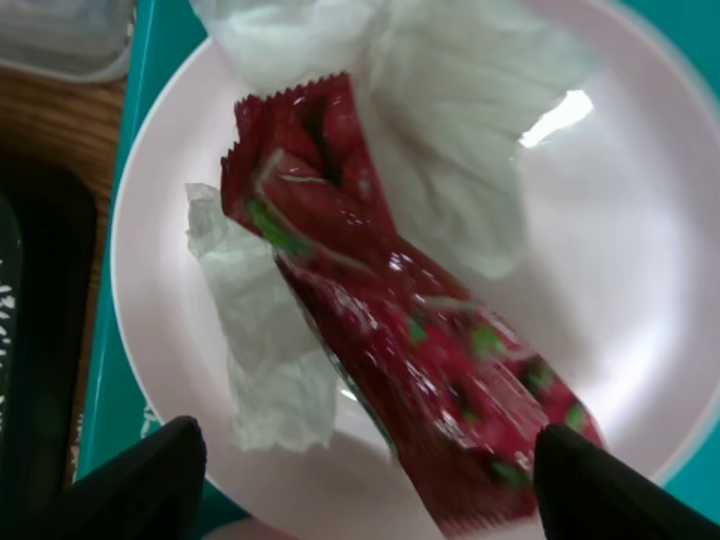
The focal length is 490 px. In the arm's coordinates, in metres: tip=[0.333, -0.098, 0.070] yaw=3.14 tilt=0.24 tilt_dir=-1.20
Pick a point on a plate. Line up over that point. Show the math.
Plate: pixel (635, 302)
Going straight down, the gripper lands at: (373, 407)
Offset right in the picture ≈ 0.076 m
Offset up in the picture ≈ 0.012 m
Picture right, in the arm's axes = (cos(yaw), sin(yaw)) = (cos(3.14), sin(3.14)) = (-1.000, 0.002)
Picture up, in the arm's axes = (-sin(yaw), cos(yaw)) = (-0.002, -1.000)
Move = offset right × picture right + offset up × picture up = 0.076 × (-1.000, 0.002) + 0.012 × (-0.002, -1.000) = (-0.076, -0.012) m
Target = tip + move = (0.333, -0.098) + (-0.076, -0.012) = (0.257, -0.110) m
Length of the move = √((-0.076)² + (-0.012)²) = 0.077 m
Lined up before the move (within 0.02 m)? 0.077 ≥ 0.02, so no
